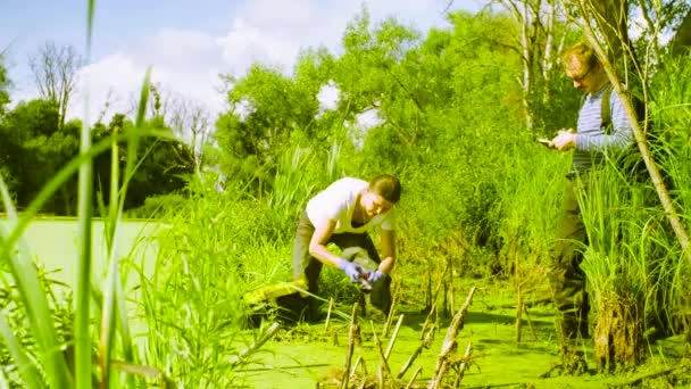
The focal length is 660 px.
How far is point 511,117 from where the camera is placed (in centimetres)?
1317

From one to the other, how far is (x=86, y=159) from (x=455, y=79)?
25.1 m

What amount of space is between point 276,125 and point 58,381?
107ft

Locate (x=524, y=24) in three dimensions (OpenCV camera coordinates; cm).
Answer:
(389, -369, 1441)

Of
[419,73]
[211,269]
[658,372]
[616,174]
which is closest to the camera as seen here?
[211,269]

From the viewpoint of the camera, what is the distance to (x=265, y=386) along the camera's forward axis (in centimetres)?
267

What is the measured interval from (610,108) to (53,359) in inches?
120

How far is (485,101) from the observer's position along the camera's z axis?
19078 mm

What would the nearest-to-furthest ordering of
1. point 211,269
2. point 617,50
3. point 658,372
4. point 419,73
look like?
point 211,269, point 658,372, point 617,50, point 419,73

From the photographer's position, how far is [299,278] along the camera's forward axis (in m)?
4.46

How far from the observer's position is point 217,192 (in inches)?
67.1

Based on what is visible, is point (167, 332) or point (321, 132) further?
point (321, 132)

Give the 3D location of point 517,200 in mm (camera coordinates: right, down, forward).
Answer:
(1452, 53, 5590)

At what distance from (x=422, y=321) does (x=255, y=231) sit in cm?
219

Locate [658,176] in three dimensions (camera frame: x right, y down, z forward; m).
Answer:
(1.14, -0.06, 2.41)

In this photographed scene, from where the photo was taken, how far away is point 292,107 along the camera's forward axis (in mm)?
32594

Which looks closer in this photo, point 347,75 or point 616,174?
point 616,174

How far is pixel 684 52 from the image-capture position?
16.9 feet

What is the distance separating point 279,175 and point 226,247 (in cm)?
500

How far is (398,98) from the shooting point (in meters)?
28.2

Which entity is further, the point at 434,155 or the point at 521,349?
the point at 434,155

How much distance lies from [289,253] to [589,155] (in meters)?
2.65

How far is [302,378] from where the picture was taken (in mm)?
2795
